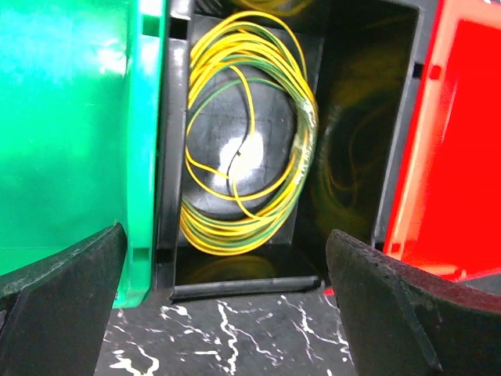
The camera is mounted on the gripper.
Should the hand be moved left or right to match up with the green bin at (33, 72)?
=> left
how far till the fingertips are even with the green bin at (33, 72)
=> 3 in
